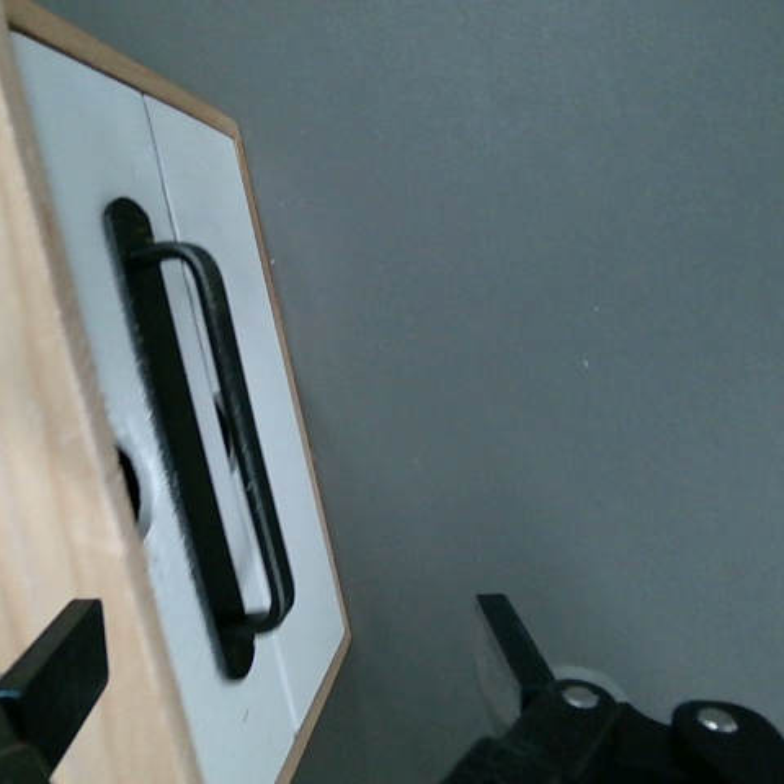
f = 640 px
Input: Would you say the end effector should go up or down, in its camera view, to point directly at the black handle near (142, 257)?
Output: Up.
Input: Forward distance along the tool axis, fingertips to the black handle near (142, 257)? [inches]
Output: Roughly 3.7 in.
Input: Do we move right or left to line up with the black handle near (142, 257)?
Output: Left.
